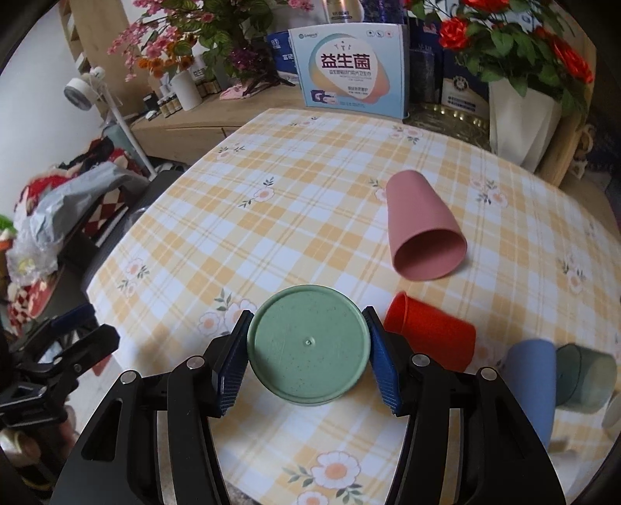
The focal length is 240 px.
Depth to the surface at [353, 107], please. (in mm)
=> It's roughly 498 millimetres from the lens.
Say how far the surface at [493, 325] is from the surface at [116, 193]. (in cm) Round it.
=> Best guess: 190 centimetres.
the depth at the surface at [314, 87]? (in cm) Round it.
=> Somewhere near 50 centimetres.
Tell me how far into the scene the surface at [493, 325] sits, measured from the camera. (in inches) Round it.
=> Close to 7 inches.
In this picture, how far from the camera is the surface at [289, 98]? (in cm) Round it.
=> Looks like 63 centimetres.
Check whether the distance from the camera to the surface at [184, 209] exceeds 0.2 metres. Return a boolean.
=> True
